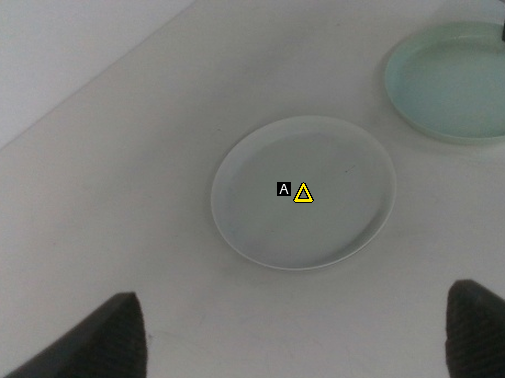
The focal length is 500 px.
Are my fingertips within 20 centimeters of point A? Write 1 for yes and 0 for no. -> 0
